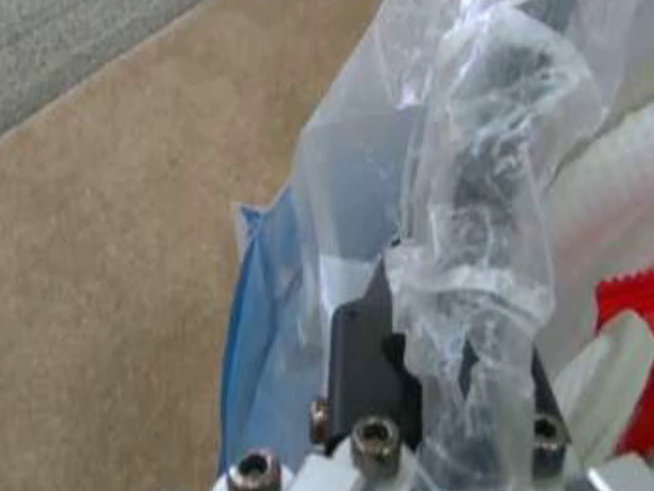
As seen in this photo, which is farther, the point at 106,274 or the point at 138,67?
the point at 138,67

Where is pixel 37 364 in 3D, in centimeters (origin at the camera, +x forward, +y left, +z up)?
(49.4, 23.1, -7.2)

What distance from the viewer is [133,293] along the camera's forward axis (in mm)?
551

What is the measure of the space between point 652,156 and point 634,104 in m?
0.011

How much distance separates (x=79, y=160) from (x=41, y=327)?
0.165 metres

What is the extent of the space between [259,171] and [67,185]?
0.192 metres

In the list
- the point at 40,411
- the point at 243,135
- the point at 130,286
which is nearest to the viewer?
the point at 40,411

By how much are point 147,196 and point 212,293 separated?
11.6cm

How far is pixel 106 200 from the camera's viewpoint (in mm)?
608

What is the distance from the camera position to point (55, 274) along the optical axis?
0.547m

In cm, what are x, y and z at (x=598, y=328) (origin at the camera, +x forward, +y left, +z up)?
(14.4, -6.7, -1.5)

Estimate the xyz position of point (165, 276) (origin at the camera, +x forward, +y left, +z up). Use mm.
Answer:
(568, 148, -22)

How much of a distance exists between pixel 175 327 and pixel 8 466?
152 mm

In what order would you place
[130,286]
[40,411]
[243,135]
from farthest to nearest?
[243,135] → [130,286] → [40,411]

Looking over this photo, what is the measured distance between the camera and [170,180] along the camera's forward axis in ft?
2.102

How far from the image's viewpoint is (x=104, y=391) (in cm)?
49.2

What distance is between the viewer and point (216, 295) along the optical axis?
0.565 meters

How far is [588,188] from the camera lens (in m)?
0.146

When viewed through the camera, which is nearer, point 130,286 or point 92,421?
point 92,421

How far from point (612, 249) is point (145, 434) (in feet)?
1.332

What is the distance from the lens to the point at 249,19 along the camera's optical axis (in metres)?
0.842

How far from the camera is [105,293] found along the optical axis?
0.545m

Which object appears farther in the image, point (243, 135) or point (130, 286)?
point (243, 135)
